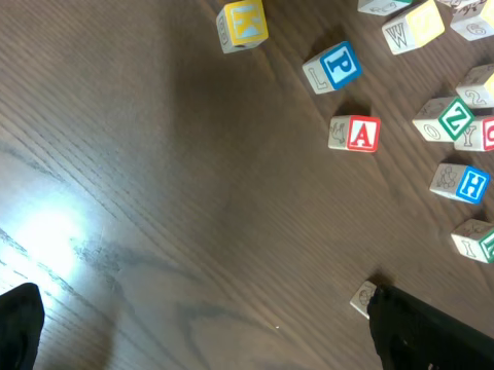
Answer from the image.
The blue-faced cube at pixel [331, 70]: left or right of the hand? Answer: Right.
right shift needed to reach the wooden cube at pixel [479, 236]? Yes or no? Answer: Yes.
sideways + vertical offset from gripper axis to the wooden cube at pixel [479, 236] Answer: Right by 27.5 cm, then down by 11.8 cm.
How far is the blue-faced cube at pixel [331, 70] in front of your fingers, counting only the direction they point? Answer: 21.4 cm.
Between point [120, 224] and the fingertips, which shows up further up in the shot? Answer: Point [120, 224].
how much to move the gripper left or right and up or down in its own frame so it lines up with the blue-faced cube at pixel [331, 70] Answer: Right by 10.5 cm, then up by 3.8 cm.
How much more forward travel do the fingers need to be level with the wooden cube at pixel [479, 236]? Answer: 20.3 cm.
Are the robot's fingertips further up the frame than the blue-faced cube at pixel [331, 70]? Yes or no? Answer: No.
